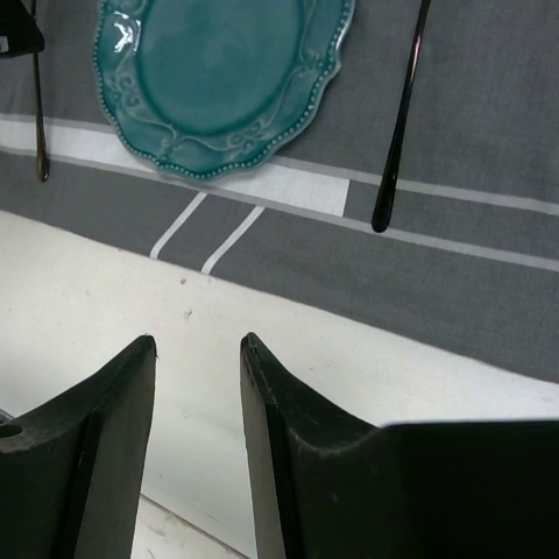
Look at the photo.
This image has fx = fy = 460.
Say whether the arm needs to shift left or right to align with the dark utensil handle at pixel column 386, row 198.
right
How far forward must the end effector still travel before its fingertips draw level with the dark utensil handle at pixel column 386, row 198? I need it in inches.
about 5.9in
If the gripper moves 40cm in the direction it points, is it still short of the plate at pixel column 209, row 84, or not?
no
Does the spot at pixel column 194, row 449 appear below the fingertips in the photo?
yes
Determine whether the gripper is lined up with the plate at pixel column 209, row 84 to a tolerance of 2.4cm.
no
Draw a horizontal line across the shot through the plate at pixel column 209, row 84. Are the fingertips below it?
yes
